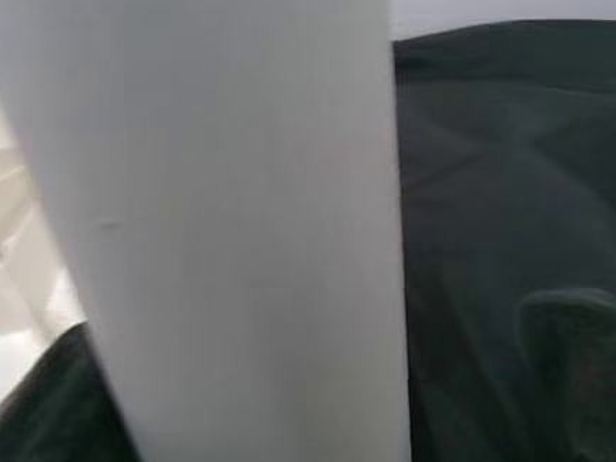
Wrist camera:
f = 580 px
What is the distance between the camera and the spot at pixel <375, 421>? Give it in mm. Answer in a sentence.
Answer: The picture puts the spot at pixel <375, 421> at a depth of 66 mm.
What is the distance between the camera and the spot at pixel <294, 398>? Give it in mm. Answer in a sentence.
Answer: The picture puts the spot at pixel <294, 398> at a depth of 61 mm.
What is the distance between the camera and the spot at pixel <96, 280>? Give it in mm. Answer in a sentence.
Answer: The picture puts the spot at pixel <96, 280> at a depth of 59 mm.
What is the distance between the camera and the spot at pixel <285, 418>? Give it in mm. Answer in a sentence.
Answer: The picture puts the spot at pixel <285, 418> at a depth of 61 mm.
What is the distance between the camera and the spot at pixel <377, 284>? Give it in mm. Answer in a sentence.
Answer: The picture puts the spot at pixel <377, 284> at a depth of 62 mm.
